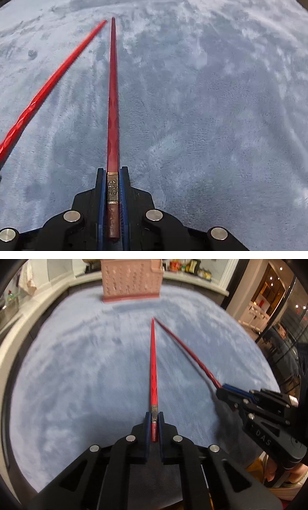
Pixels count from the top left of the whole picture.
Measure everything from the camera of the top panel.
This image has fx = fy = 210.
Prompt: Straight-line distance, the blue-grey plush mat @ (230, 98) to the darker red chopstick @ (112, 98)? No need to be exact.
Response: roughly 9 centimeters

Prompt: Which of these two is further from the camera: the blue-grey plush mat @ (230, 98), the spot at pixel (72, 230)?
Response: the blue-grey plush mat @ (230, 98)

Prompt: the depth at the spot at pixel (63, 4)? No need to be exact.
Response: roughly 29 centimeters

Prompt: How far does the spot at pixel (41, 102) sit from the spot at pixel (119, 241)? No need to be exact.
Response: roughly 13 centimeters

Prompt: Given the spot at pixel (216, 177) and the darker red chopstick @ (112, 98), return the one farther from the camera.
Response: the darker red chopstick @ (112, 98)

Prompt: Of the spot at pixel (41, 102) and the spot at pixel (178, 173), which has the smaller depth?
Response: the spot at pixel (178, 173)

